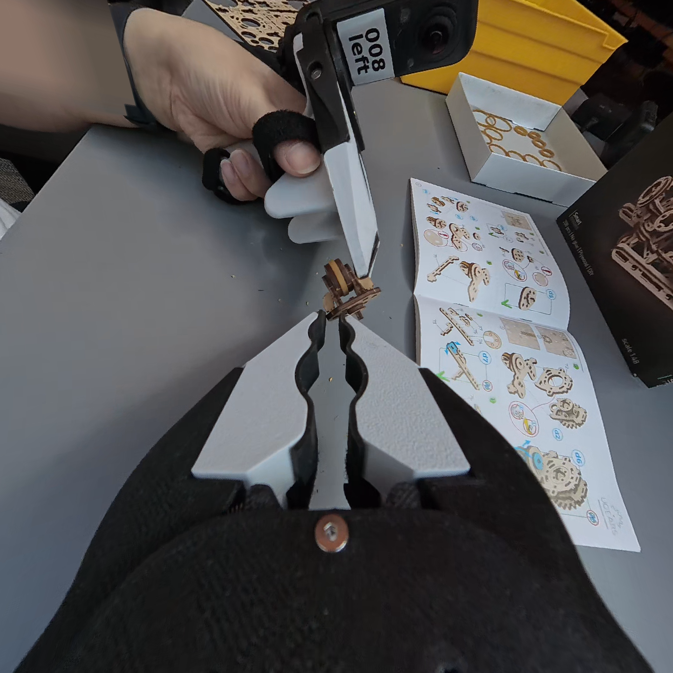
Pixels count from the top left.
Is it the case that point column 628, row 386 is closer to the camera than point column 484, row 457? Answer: no
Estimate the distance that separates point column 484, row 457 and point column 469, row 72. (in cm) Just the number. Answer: 53.4
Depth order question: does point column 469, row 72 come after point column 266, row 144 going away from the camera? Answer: yes
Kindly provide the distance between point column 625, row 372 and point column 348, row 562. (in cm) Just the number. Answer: 30.9
